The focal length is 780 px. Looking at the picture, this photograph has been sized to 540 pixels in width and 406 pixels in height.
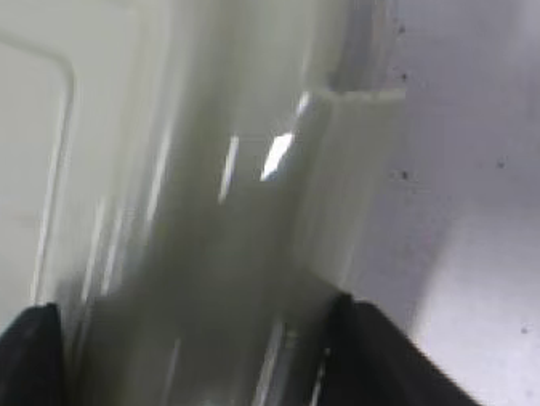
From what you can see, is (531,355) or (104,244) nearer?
(104,244)

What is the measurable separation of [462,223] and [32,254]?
0.260 ft

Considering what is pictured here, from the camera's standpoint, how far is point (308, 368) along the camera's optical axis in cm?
11.5

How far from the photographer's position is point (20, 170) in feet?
0.387

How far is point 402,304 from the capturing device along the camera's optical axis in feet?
0.523

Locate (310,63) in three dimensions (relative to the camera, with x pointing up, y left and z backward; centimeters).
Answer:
(1.7, -0.5, -9.5)

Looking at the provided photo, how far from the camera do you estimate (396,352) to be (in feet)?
0.333

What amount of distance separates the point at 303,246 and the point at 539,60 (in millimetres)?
62

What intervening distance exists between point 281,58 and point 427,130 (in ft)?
0.206

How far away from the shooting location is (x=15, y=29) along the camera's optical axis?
113 mm

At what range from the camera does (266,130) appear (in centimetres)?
9.7

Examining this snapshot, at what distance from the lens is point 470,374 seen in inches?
6.10

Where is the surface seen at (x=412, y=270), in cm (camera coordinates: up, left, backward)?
(-1.3, -2.8, -15.7)

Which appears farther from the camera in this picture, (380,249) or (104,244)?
(380,249)

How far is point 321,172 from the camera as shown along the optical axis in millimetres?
101

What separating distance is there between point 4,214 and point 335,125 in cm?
5.6

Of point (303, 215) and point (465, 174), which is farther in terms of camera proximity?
point (465, 174)

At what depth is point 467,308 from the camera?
153 millimetres

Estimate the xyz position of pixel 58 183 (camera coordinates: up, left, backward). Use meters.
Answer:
(0.003, 0.031, -0.114)

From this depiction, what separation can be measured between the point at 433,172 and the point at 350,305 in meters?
0.045
